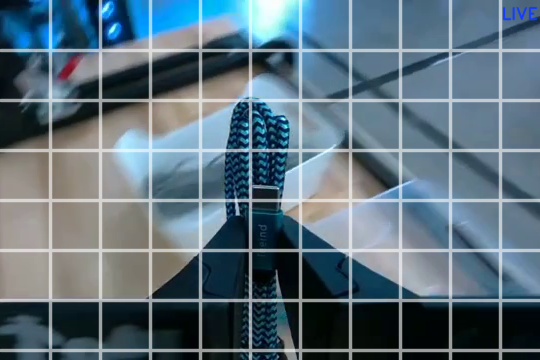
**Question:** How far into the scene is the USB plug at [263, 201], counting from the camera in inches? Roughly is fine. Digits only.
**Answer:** 4

